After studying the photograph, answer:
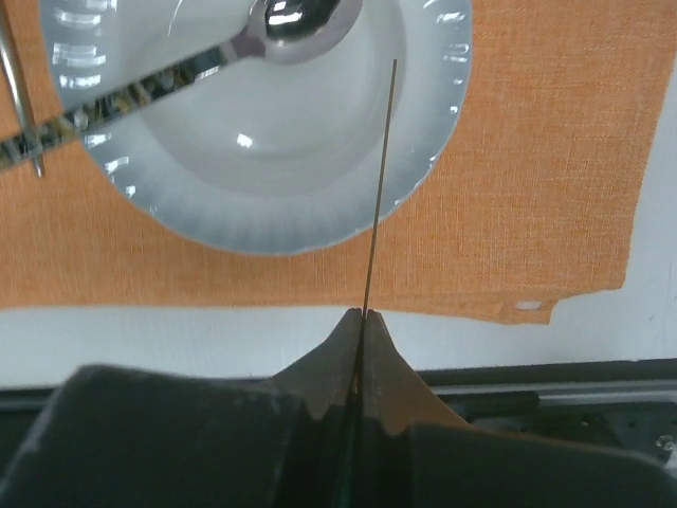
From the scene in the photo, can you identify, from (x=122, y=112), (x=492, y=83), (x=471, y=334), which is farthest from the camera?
(x=471, y=334)

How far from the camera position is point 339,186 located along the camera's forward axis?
9.27 inches

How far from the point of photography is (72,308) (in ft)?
0.87

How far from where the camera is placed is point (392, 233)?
275 mm

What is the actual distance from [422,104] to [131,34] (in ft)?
0.52

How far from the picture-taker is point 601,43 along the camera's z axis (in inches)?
10.15

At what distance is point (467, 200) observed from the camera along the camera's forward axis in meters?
0.28

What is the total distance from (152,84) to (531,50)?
22.2cm

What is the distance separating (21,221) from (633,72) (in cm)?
39.0

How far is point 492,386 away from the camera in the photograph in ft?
1.10

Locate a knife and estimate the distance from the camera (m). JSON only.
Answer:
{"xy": [380, 191], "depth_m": 0.241}

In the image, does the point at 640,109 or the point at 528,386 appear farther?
the point at 528,386

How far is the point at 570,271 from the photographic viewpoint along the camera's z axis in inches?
12.31

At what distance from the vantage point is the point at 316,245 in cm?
23.6

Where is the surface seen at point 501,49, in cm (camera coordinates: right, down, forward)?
(9.9, -12.8, 24.9)

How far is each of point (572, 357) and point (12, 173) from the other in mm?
414

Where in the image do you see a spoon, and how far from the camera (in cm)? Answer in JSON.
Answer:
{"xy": [266, 32], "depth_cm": 21.9}

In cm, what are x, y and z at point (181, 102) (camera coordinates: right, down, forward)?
(-8.8, -8.7, 22.7)

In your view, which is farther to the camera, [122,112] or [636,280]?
[636,280]

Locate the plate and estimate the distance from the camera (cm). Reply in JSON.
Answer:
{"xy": [276, 180], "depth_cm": 23.9}
